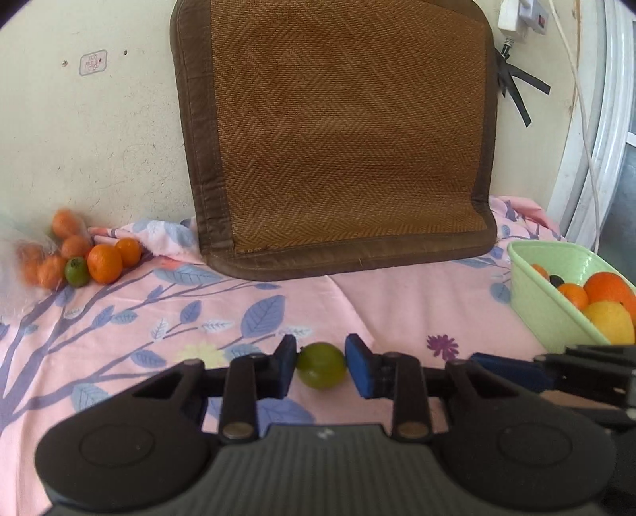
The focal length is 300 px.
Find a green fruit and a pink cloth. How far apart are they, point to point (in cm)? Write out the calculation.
Green fruit: pixel (321, 366), depth ≈ 14.5 cm
Pink cloth: pixel (390, 302), depth ≈ 22.9 cm
Difference across the image ≈ 5.8 cm
Depth difference = 22.9 − 14.5 = 8.4 cm
Straight-line distance = √(difference across the image² + depth difference²) = √(5.8² + 8.4²) = 10.2 cm
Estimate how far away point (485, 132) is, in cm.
31.5
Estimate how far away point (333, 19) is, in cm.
20.5
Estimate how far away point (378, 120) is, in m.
0.28
